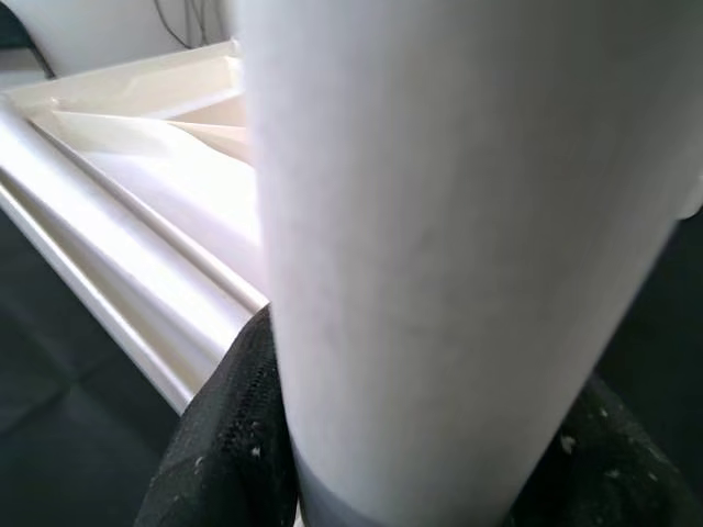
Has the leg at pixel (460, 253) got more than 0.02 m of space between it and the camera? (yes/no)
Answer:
Yes
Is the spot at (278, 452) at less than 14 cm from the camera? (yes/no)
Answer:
Yes
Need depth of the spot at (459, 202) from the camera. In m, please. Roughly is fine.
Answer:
0.05 m
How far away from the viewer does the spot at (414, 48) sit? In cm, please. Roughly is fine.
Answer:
4 cm
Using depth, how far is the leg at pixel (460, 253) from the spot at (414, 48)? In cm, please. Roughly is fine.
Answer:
2 cm
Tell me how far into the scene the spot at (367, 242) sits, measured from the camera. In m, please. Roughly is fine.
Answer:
0.05 m
